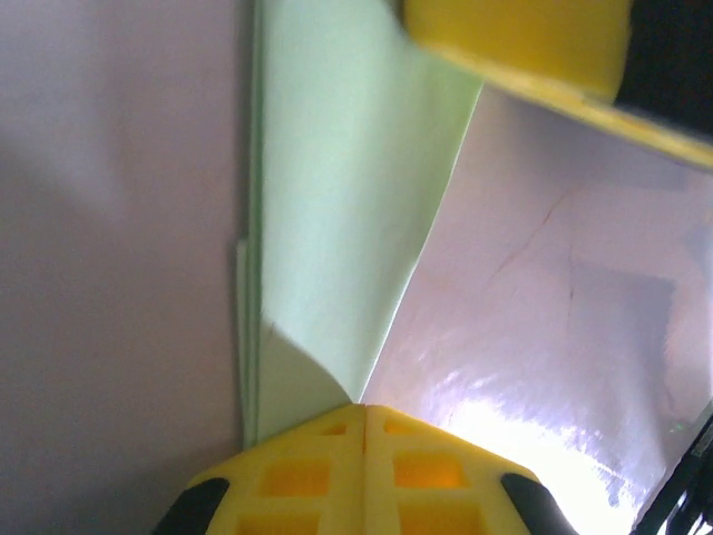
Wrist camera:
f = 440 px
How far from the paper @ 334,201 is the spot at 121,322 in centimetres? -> 3.8 centimetres.
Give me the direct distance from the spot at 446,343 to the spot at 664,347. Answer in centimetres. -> 17.6 centimetres.
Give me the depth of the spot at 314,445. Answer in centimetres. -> 7.3 centimetres.
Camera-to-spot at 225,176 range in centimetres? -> 6.4 centimetres.
